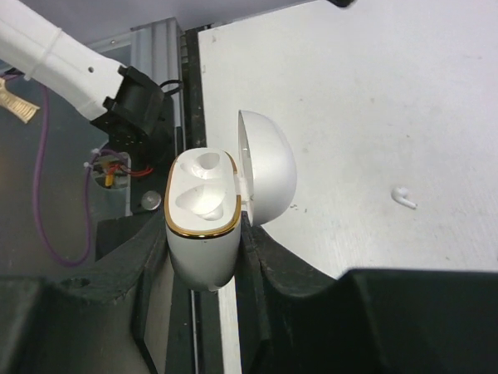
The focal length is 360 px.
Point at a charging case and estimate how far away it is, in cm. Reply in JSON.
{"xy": [215, 189], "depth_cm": 10.9}
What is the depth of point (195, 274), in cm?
10.6
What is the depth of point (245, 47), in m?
0.613
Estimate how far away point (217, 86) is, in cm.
59.1
